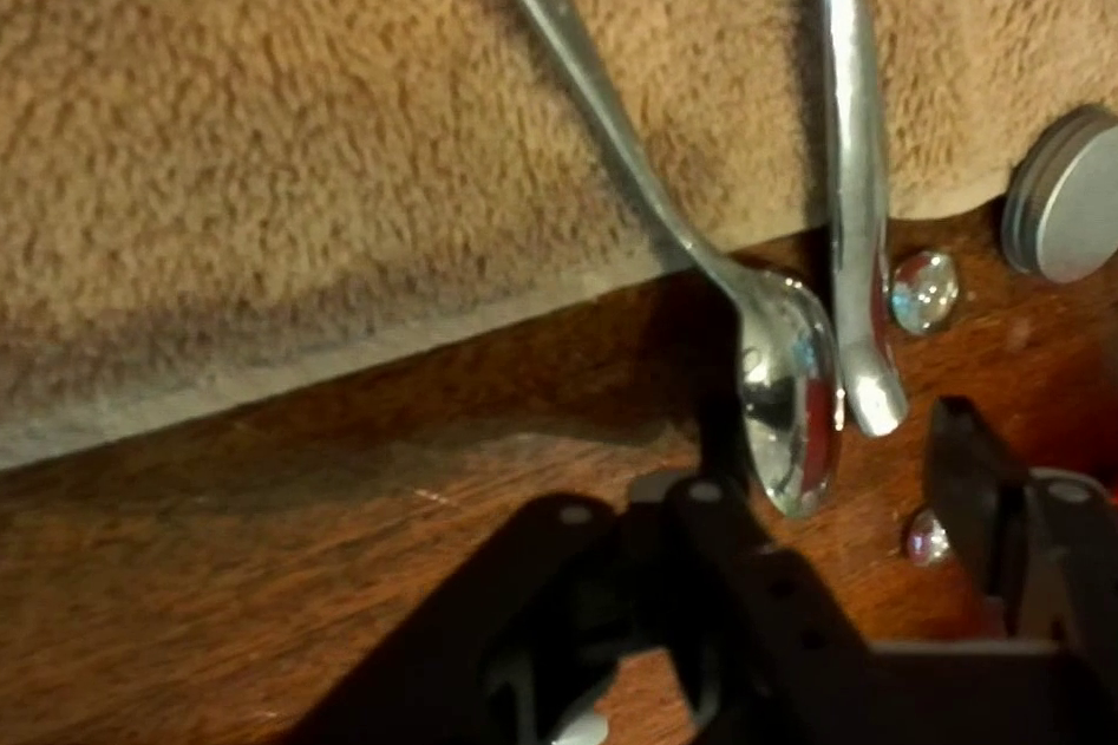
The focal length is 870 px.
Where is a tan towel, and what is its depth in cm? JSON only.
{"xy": [262, 187], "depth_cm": 11.9}
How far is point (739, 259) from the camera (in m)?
0.169
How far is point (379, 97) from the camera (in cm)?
12.2
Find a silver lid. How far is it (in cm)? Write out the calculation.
Position in the image: (1080, 187)
Endpoints: (1038, 273), (1117, 116)
Apparent size = sqrt((1117 - 1038)^2 + (273 - 116)^2) = 176 px
Physical size: about 4.0 cm
Distance = focal length * physical size / apparent size = 870 * 4.0 / 176 = 19.8 cm
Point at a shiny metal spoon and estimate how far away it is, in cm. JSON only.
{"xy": [788, 364], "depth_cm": 16.9}
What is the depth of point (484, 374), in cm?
15.1
